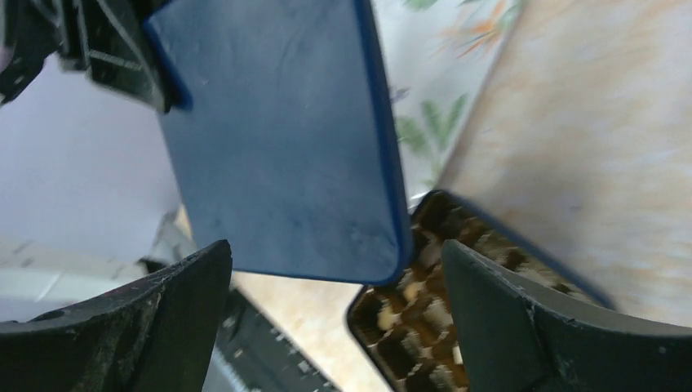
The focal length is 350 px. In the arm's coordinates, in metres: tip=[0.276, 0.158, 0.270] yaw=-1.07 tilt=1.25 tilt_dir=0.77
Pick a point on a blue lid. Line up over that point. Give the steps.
Blue lid: at (277, 139)
Going straight down, the gripper lands at: (381, 255)
Error right in the image ≈ -0.045 m
Error up in the image ≈ 0.064 m
Image right, in the arm's axes = (cos(yaw), sin(yaw)) = (cos(-1.07), sin(-1.07)) = (0.480, -0.877)
Image up, in the arm's axes = (-sin(yaw), cos(yaw)) = (0.877, 0.480)
Move = error right × image right + error up × image up = -0.045 × (0.480, -0.877) + 0.064 × (0.877, 0.480) = (0.035, 0.070) m
New position = tip + move = (0.276, 0.158) + (0.035, 0.070) = (0.311, 0.228) m
Distance to move = √(0.035² + 0.070²) = 0.078 m
Lined up already (within 0.02 m)? 0.078 ≥ 0.02, so no
